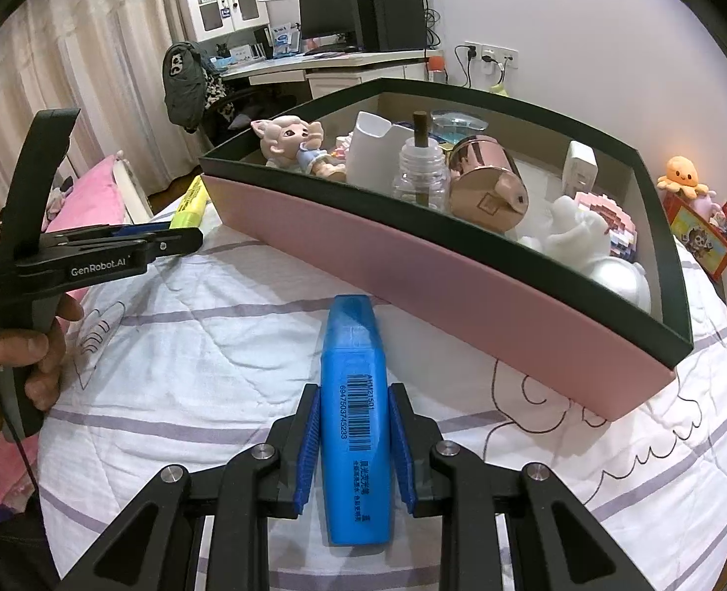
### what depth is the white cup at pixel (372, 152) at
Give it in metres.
Roughly 0.169 metres.

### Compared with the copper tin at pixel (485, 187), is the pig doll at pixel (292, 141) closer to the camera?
No

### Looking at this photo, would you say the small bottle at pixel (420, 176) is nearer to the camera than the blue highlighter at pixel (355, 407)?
No

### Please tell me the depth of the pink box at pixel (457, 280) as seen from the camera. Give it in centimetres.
It's roughly 10.9 centimetres from the lens.

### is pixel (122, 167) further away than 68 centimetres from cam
Yes

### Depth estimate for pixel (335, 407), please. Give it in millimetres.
Pixel (335, 407) sits about 102 millimetres away.

